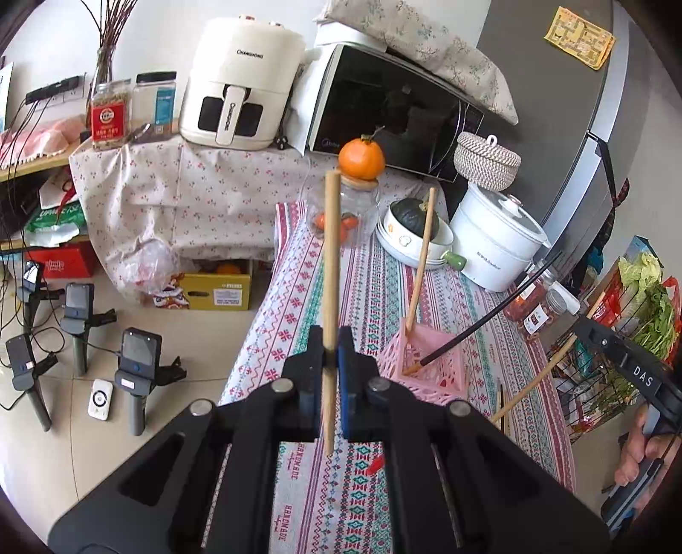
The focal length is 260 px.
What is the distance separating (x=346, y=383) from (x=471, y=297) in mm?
509

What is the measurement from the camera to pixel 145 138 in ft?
1.302

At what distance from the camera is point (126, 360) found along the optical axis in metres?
0.374

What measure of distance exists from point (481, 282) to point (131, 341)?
0.738 metres

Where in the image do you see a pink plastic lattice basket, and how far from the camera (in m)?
(422,362), 0.258 m

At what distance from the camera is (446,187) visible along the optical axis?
0.786 metres

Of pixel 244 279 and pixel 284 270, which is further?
pixel 244 279

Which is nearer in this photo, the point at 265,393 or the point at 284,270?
the point at 265,393

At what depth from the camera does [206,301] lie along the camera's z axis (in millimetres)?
623

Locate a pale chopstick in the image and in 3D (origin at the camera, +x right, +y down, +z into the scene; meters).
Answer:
(535, 383), at (0.201, 0.113, 0.178)

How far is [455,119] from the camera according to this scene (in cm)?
53.2

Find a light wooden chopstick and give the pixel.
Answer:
(330,272)

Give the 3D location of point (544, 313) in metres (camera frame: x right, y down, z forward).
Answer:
(0.435, 0.092, 0.391)

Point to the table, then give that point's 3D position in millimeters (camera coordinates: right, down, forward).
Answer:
(383,307), at (85, 61, 402)

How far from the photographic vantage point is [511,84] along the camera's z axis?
55.1 centimetres

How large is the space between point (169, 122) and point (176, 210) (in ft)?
0.649

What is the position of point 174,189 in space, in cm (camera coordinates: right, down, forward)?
(-31.9, -16.2, 45.8)

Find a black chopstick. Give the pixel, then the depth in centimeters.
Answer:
(483,319), 23.6 centimeters

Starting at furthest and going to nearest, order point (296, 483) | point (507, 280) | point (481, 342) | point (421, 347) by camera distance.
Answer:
point (507, 280)
point (481, 342)
point (421, 347)
point (296, 483)

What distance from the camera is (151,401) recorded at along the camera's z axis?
418 millimetres

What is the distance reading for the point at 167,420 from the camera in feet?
1.322

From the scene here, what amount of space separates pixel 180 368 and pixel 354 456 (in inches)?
17.10
